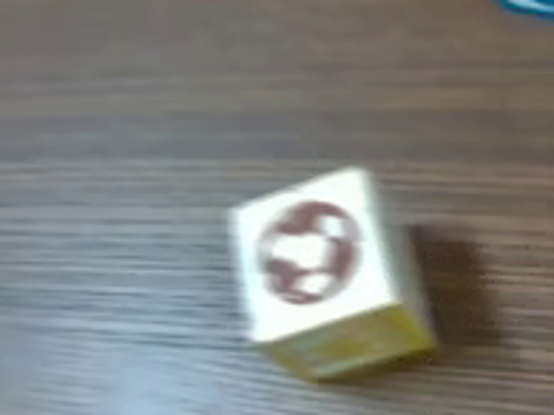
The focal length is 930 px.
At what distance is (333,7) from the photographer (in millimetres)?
244

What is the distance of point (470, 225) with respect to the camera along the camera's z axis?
203 mm

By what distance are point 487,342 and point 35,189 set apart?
0.133 meters

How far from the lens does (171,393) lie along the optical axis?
215mm

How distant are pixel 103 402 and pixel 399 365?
0.073m

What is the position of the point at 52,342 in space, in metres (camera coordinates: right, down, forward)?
(-0.055, 0.034, 0.235)

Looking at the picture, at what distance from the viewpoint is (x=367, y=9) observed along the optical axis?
0.785 ft

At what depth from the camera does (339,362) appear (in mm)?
192

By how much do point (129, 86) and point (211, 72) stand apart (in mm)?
26

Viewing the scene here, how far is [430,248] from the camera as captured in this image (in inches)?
8.04

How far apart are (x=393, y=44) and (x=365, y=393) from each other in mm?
89

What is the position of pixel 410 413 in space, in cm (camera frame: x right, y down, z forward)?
(2.8, 4.3, 19.1)

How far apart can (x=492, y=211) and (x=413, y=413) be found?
48 mm

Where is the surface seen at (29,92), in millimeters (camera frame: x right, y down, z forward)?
(-72, -34, 277)

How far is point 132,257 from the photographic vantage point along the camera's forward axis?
23.6cm

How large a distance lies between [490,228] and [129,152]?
0.334 feet

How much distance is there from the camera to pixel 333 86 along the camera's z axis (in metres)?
0.233

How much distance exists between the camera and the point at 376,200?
185 mm
